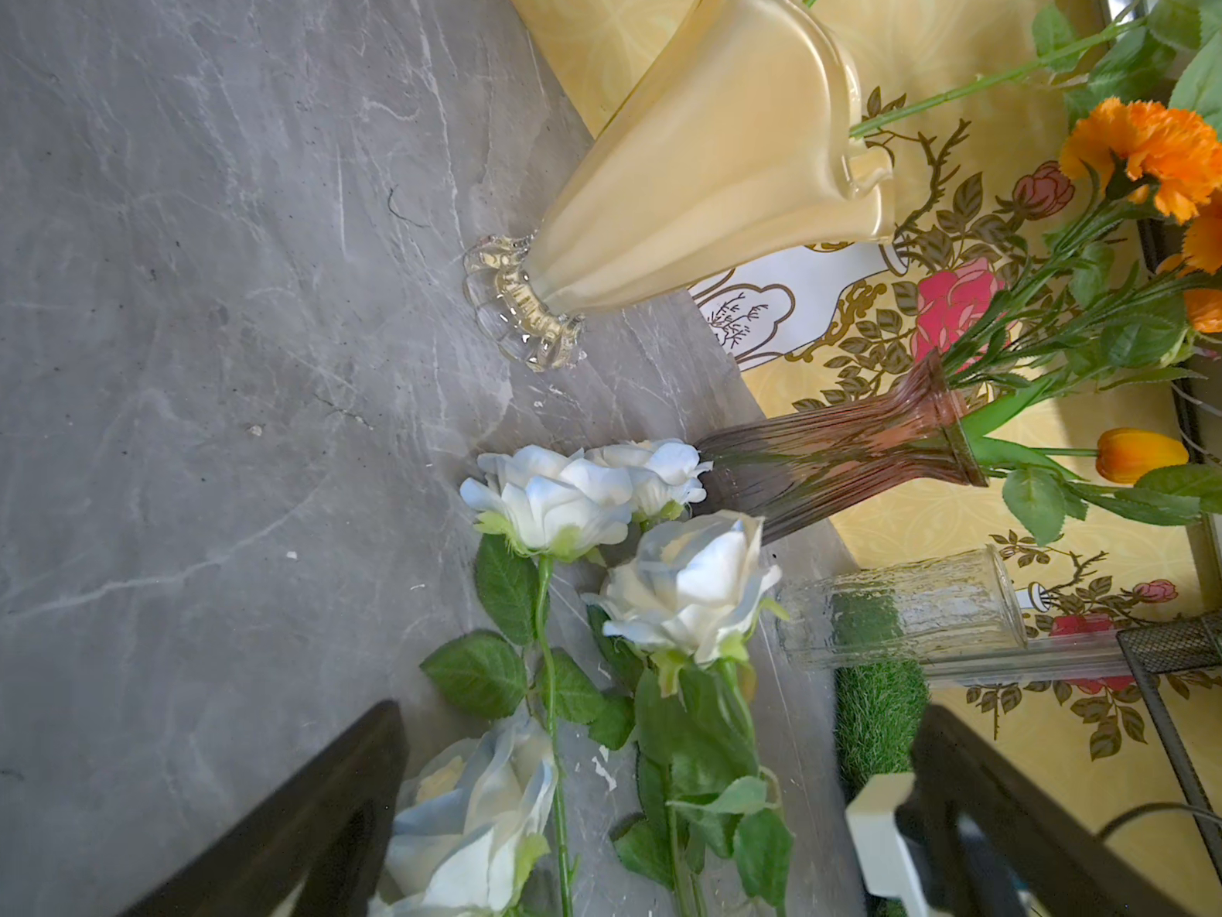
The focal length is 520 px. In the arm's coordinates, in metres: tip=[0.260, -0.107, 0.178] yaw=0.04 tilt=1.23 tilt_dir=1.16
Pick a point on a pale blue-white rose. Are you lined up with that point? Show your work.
Pale blue-white rose: pixel (557, 502)
Where the gripper would land if it went straight down: (283, 752)
Gap right in the picture ~ 0.071 m
Gap up in the picture ~ 0.102 m
Picture right, in the arm's axes = (cos(yaw), sin(yaw)) = (cos(0.04), sin(0.04)) = (0.999, 0.040)
Picture up, in the arm's axes = (-sin(yaw), cos(yaw)) = (-0.040, 0.999)
Move = gap right * picture right + gap up * picture up = 0.071 * (0.999, 0.040) + 0.102 * (-0.040, 0.999) = (0.067, 0.105) m
New position = tip + move = (0.260, -0.107) + (0.067, 0.105) = (0.327, -0.002) m
Distance to move = sqrt(0.067**2 + 0.105**2) = 0.125 m
Lined up (within 0.02 m)? 0.125 >= 0.02, so no
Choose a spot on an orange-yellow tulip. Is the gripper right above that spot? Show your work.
Orange-yellow tulip: pixel (1134, 450)
Where the gripper would land if it went straight down: (283, 752)
Gap right in the picture ~ 0.335 m
Gap up in the picture ~ 0.158 m
Picture right, in the arm's axes = (cos(yaw), sin(yaw)) = (cos(0.04), sin(0.04)) = (0.999, 0.040)
Picture up, in the arm's axes = (-sin(yaw), cos(yaw)) = (-0.040, 0.999)
Move = gap right * picture right + gap up * picture up = 0.335 * (0.999, 0.040) + 0.158 * (-0.040, 0.999) = (0.328, 0.171) m
New position = tip + move = (0.260, -0.107) + (0.328, 0.171) = (0.588, 0.064) m
Distance to move = sqrt(0.328**2 + 0.171**2) = 0.370 m
Lined up (within 0.02 m)? 0.370 >= 0.02, so no
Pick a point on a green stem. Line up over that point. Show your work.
Green stem: pixel (1114, 32)
Where the gripper would land if it went straight down: (283, 752)
Gap right in the picture ~ 0.192 m
Gap up in the picture ~ 0.331 m
Picture right, in the arm's axes = (cos(yaw), sin(yaw)) = (cos(0.04), sin(0.04)) = (0.999, 0.040)
Picture up, in the arm's axes = (-sin(yaw), cos(yaw)) = (-0.040, 0.999)
Move = gap right * picture right + gap up * picture up = 0.192 * (0.999, 0.040) + 0.331 * (-0.040, 0.999) = (0.179, 0.338) m
New position = tip + move = (0.260, -0.107) + (0.179, 0.338) = (0.439, 0.231) m
Distance to move = sqrt(0.179**2 + 0.338**2) = 0.382 m
Lined up to begin with (within 0.02 m)? 0.382 >= 0.02, so no
